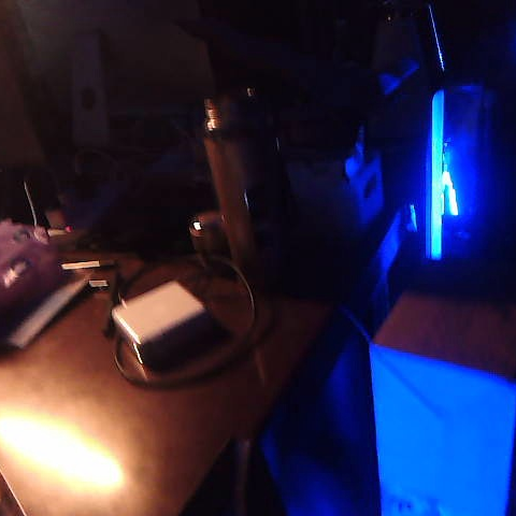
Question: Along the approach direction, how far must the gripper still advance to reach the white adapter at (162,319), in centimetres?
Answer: 33.0

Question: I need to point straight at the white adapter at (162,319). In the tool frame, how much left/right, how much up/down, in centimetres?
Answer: left by 12.6 and down by 23.7

